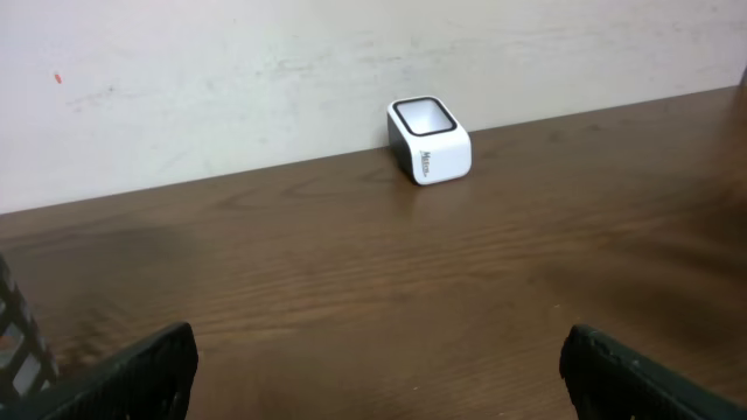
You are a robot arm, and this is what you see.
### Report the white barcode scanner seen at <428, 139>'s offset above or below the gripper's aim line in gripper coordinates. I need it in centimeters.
down 6.2

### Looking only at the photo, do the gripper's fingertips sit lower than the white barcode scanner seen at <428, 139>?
yes

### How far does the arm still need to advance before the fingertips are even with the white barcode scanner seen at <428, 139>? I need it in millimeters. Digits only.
415

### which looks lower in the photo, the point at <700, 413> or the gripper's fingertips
the point at <700, 413>

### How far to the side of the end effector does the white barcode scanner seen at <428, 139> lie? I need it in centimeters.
right 6.8

